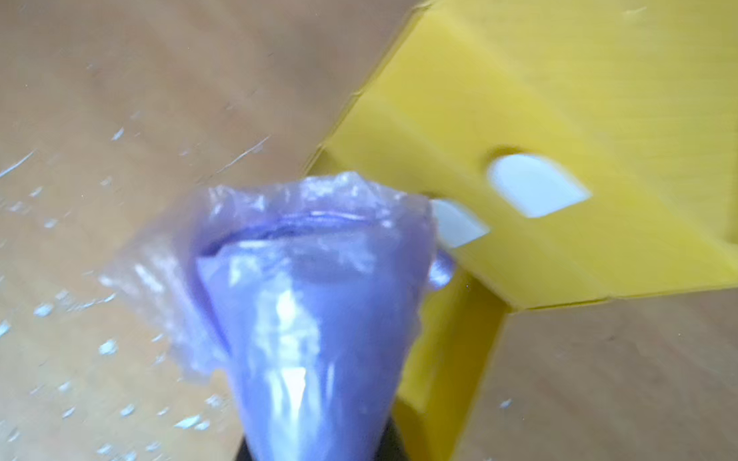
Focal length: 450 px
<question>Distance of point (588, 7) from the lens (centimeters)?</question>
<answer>23.8</answer>
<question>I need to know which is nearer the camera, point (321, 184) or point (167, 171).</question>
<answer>point (321, 184)</answer>
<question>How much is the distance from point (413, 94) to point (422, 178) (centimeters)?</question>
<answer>5.9</answer>
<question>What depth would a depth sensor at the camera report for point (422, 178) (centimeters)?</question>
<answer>27.7</answer>
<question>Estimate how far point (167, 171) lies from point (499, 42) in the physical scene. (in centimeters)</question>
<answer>26.5</answer>
